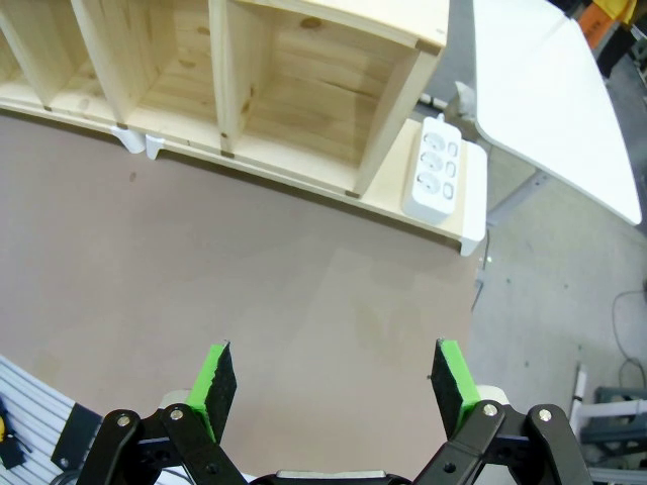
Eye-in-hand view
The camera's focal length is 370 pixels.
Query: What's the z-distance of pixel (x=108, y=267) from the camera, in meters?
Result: 0.476 meters
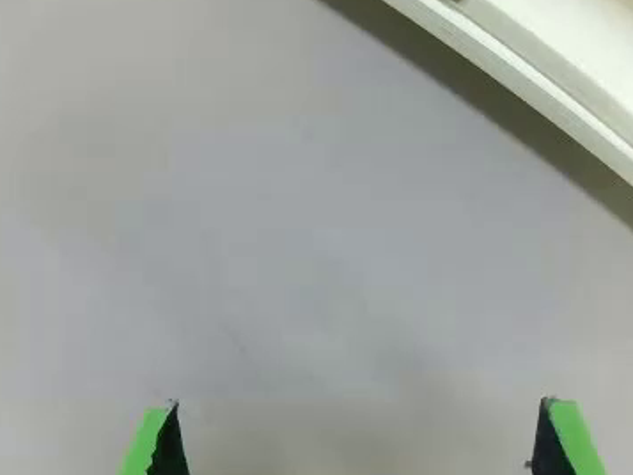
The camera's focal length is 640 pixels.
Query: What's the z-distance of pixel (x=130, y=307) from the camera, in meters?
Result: 0.245 meters
